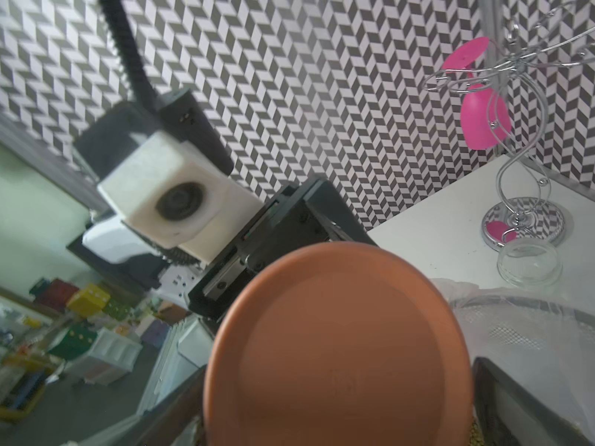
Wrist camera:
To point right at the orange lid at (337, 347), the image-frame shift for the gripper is up.
